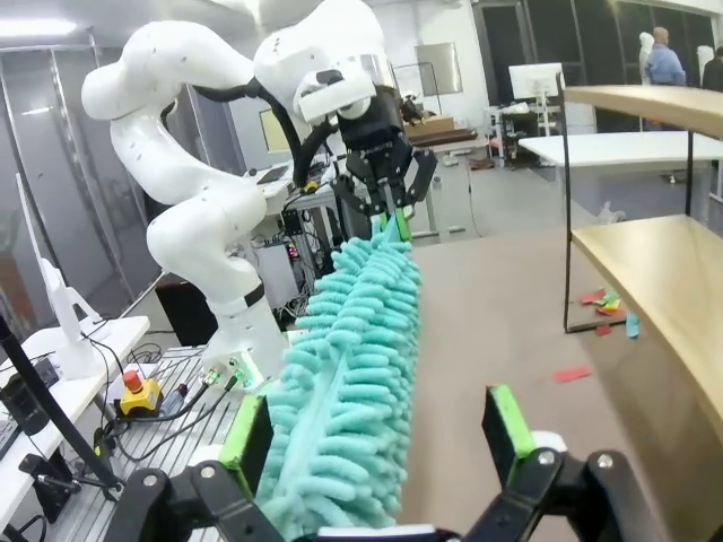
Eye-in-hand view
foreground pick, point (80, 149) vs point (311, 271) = point (311, 271)
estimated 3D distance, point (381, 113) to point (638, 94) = 0.27 m
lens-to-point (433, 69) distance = 5.17 m
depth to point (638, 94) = 0.26 m
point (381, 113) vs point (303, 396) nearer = point (303, 396)
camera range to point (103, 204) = 3.20 m
